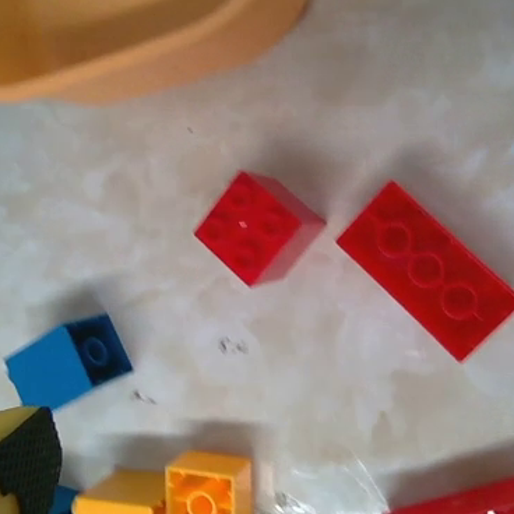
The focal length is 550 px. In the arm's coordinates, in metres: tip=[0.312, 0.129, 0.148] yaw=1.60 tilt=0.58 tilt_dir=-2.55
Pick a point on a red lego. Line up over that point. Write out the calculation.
Red lego: at (407, 252)
Going straight down, the gripper lands at: (402, 323)
Offset right in the picture ≈ 0.006 m
Offset up in the picture ≈ 0.029 m
Picture right, in the arm's axes = (cos(yaw), sin(yaw)) = (cos(1.60), sin(1.60)) = (-0.029, 1.000)
Picture up, in the arm's axes = (-sin(yaw), cos(yaw)) = (-1.000, -0.029)
Move = offset right × picture right + offset up × picture up = 0.006 × (-0.029, 1.000) + 0.029 × (-1.000, -0.029) = (-0.029, 0.005) m
Goal = tip + move = (0.312, 0.129) + (-0.029, 0.005) = (0.283, 0.134) m
Length of the move = √((-0.029)² + 0.005²) = 0.029 m
Lined up before moving (within 0.02 m)? 0.029 ≥ 0.02, so no
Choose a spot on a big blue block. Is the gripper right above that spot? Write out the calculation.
Big blue block: at (78, 356)
Going straight down, the gripper lands at: (402, 323)
Offset right in the picture ≈ -0.133 m
Offset up in the picture ≈ -0.016 m
Picture right, in the arm's axes = (cos(yaw), sin(yaw)) = (cos(1.60), sin(1.60)) = (-0.029, 1.000)
Picture up, in the arm's axes = (-sin(yaw), cos(yaw)) = (-1.000, -0.029)
Move = offset right × picture right + offset up × picture up = -0.133 × (-0.029, 1.000) + (-0.016) × (-1.000, -0.029) = (0.020, -0.133) m
Goal = tip + move = (0.312, 0.129) + (0.020, -0.133) = (0.332, -0.004) m
Length of the move = √(0.020² + (-0.133)²) = 0.134 m
Lined up (within 0.02 m)? 0.134 ≥ 0.02, so no
